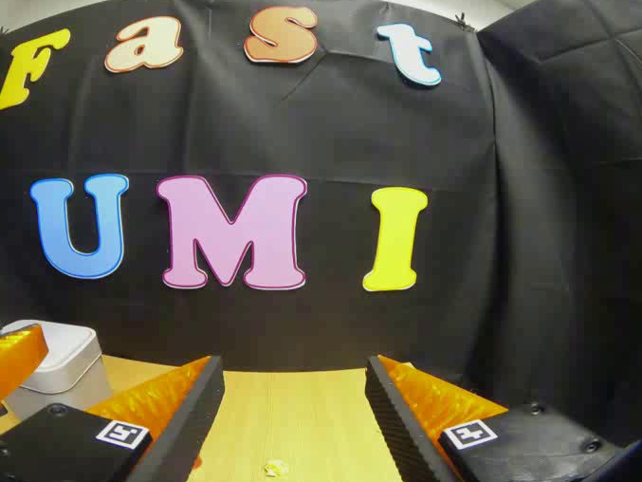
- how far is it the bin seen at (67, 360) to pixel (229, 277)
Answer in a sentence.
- Between the bin seen at (67, 360) and pixel (229, 277), the distance is 49.4 centimetres.
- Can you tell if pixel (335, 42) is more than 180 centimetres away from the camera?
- Nope.
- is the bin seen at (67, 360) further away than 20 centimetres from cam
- Yep.
